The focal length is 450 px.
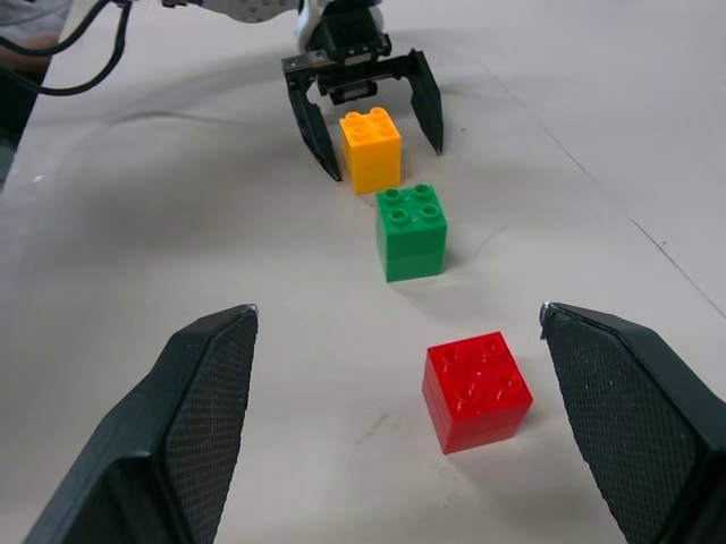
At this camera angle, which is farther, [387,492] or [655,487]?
[387,492]

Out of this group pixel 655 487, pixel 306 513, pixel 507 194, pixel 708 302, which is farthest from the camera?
pixel 507 194

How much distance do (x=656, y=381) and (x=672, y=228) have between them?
23.2 cm

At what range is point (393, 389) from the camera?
7.68 inches

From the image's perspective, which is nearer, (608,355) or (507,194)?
(608,355)

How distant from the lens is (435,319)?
0.218m

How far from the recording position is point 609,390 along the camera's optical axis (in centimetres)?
7.6

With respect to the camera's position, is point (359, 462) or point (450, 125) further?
point (450, 125)

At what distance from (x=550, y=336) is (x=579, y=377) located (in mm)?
13

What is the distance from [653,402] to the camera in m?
0.064

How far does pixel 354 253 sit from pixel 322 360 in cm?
6.8

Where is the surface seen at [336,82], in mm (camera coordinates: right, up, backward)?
(-15, 128, -306)

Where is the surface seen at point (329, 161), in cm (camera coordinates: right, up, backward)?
(-1.8, 6.9, -28.4)

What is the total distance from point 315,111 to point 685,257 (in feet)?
0.749

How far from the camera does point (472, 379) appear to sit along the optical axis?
0.515 feet

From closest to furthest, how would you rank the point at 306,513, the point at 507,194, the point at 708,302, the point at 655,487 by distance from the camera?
the point at 655,487
the point at 306,513
the point at 708,302
the point at 507,194

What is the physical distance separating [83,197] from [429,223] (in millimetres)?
229

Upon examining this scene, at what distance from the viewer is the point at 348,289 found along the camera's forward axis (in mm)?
233

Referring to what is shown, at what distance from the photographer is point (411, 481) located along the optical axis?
170 millimetres

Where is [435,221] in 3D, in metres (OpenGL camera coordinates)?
(0.036, 0.023, -0.211)

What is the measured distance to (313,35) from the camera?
297 millimetres

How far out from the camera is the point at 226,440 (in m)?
0.077

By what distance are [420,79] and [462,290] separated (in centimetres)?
15.6
